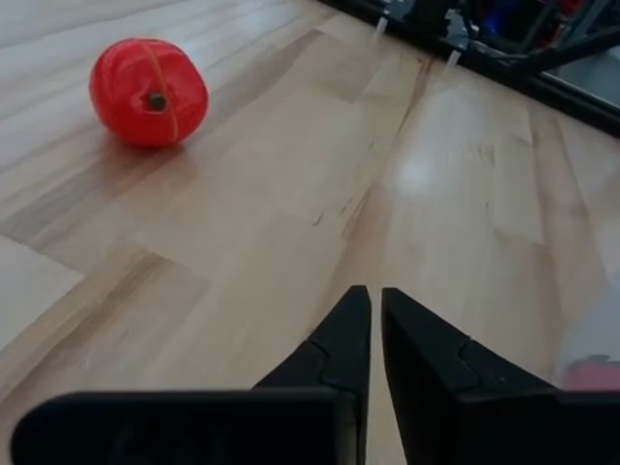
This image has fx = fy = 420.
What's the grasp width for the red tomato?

0.059 m

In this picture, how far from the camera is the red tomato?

0.214 m

